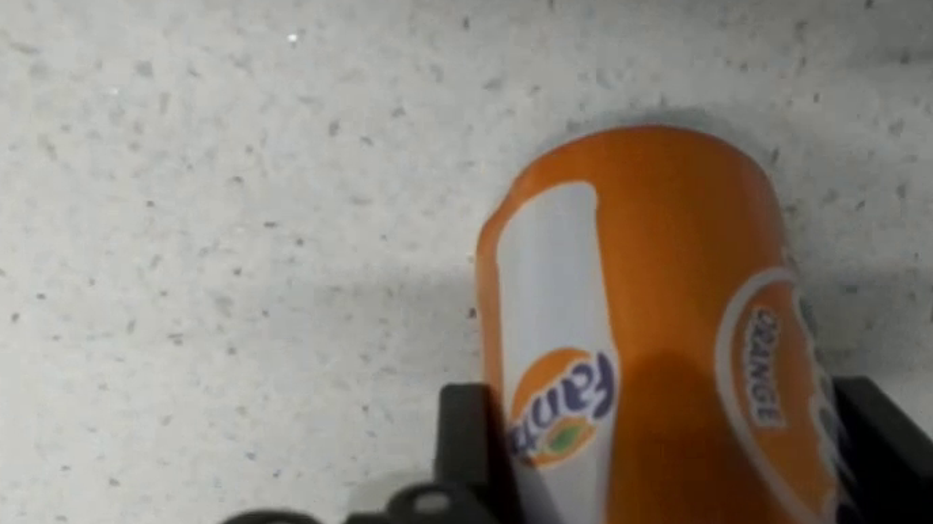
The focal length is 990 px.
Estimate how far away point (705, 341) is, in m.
0.146
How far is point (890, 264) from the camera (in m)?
0.207
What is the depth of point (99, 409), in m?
0.229
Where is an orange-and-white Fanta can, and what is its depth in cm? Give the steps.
Position in the image: (656, 378)
Endpoints: (508, 450), (818, 368)
Size in the image = √((818 - 508)² + (450 - 368)²) = 321 px
Real size ≈ 4.9 cm
Distance = focal length × real size / size in the image = 990 × 4.9 / 321 = 15.1 cm
